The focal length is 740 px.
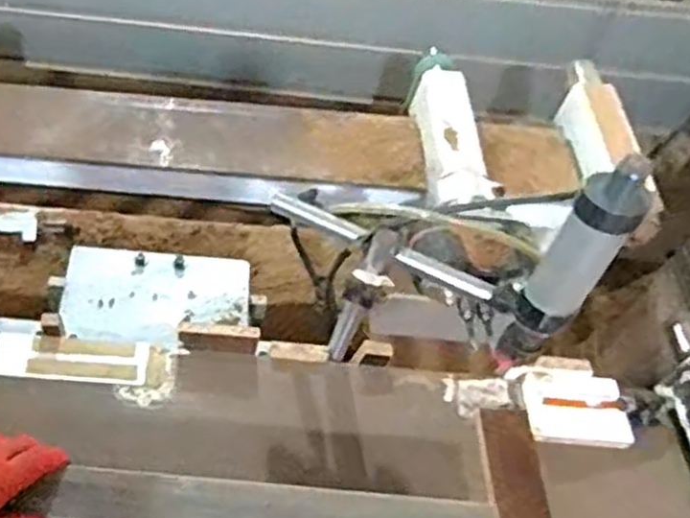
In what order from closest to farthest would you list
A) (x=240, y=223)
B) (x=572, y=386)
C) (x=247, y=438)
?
(x=247, y=438) < (x=572, y=386) < (x=240, y=223)

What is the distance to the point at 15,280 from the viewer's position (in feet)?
3.44

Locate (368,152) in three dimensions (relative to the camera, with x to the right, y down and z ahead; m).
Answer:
(0.020, -0.143, 1.041)

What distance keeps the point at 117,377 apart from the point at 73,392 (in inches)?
1.89

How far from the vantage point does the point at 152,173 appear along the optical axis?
95.8cm

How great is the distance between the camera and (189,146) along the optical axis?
0.98m

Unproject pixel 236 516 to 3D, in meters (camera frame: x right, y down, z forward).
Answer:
(-0.090, 0.207, 0.585)

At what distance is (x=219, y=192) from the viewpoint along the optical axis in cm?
99.3

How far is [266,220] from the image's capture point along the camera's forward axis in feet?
4.04

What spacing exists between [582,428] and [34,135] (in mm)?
729

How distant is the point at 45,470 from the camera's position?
0.54 meters

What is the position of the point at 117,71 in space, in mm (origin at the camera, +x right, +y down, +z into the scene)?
(-480, -394, 1499)

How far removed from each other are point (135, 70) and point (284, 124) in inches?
24.57

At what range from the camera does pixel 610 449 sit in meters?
0.82

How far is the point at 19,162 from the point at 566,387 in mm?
708

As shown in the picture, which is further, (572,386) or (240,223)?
(240,223)

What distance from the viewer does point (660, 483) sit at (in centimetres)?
83.0

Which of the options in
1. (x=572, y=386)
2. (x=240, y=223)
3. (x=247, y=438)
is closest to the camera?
(x=247, y=438)

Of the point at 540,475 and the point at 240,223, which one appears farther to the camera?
the point at 240,223

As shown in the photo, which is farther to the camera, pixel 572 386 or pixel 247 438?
pixel 572 386

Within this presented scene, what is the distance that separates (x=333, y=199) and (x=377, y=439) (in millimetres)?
345

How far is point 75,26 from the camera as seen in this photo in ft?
4.56

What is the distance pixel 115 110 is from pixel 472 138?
47.0 centimetres
